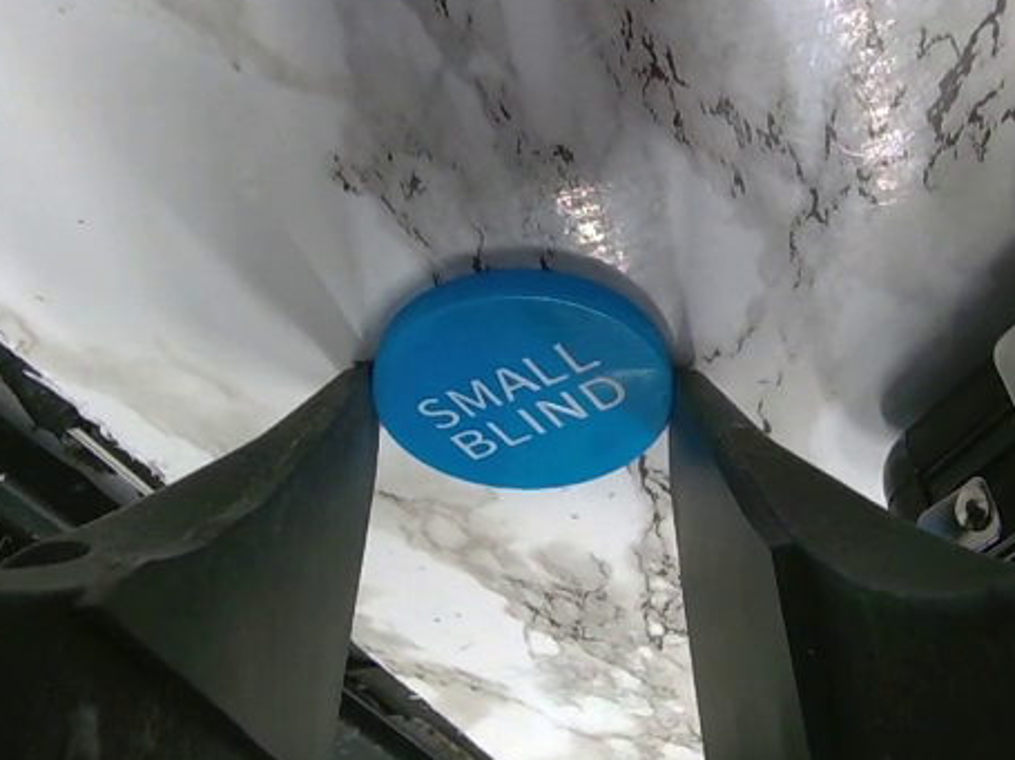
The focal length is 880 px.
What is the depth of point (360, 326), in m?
0.14
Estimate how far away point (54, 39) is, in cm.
10.7
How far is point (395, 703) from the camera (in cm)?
25.9
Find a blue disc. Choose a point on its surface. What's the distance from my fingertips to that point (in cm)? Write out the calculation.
Where the fingertips would meet: at (526, 390), depth ≈ 14.9 cm
Blue disc: at (520, 380), depth ≈ 13.9 cm
Ahead = object depth - fingertip depth = 13.9 - 14.9 = -1.0 cm
Right of the fingertips ≈ 0.0 cm
Down from the fingertips ≈ -0.3 cm
Distance = sqrt(ahead^2 + right^2 + down^2) = sqrt((-1.0)^2 + 0.0^2 + (-0.3)^2) = 1.0 cm
